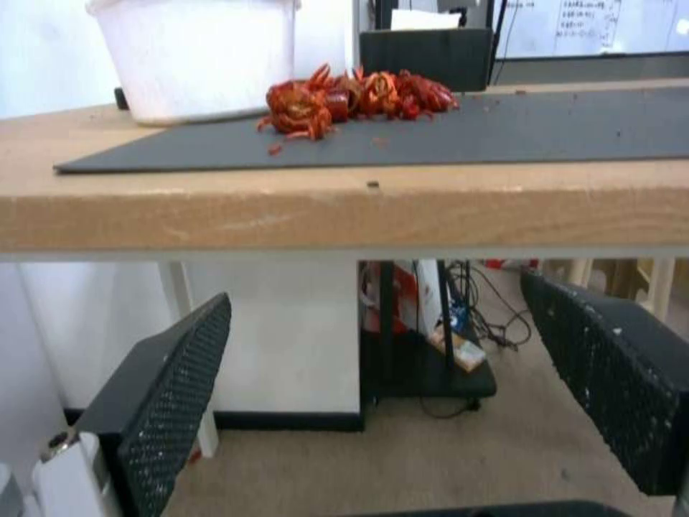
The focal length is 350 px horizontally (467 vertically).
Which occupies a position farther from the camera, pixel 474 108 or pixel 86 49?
pixel 86 49

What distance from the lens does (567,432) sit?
104.9cm

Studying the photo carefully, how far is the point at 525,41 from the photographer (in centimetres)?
228.6

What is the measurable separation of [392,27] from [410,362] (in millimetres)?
818

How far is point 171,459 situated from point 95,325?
119.0 centimetres

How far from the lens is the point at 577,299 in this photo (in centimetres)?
9.2

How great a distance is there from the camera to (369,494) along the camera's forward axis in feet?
3.031

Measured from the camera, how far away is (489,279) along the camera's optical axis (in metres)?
1.795

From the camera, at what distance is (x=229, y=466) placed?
1.001 meters

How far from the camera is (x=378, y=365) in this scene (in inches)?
46.53

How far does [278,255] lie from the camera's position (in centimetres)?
17.6

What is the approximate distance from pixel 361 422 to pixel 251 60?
902mm

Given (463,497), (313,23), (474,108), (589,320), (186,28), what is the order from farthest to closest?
(463,497)
(313,23)
(474,108)
(186,28)
(589,320)

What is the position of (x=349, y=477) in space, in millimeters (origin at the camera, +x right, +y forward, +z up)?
(16, 963, -449)

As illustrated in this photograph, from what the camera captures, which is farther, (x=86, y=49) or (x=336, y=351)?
(x=336, y=351)

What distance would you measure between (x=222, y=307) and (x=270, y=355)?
94.3cm

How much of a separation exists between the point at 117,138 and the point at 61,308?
0.968 metres

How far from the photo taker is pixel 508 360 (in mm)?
1311

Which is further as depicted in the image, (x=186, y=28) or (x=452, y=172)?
(x=186, y=28)

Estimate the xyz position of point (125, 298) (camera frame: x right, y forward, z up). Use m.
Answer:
(-0.631, 1.005, -0.079)

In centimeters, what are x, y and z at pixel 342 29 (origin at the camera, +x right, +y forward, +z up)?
(-0.1, 70.9, 35.6)

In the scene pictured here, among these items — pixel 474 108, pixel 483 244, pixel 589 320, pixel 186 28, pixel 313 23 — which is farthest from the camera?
pixel 313 23

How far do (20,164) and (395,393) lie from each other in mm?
1020
